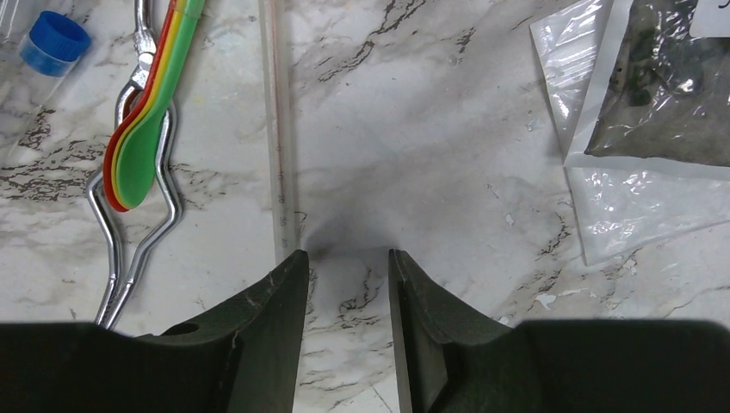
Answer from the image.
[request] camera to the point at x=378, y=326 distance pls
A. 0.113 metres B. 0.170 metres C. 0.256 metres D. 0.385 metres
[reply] B.
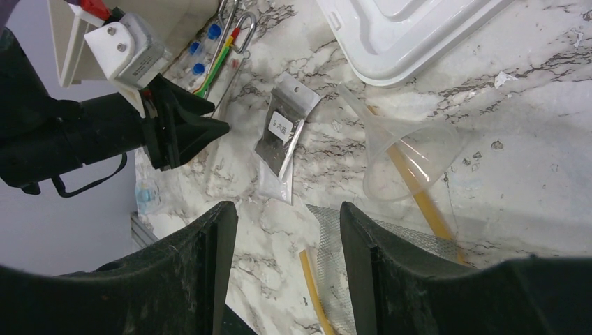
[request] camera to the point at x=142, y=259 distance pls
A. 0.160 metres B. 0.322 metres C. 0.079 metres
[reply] C.
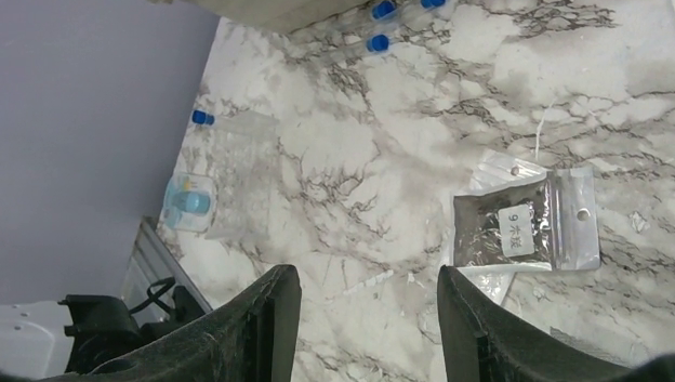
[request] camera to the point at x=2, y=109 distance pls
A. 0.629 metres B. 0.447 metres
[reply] A.
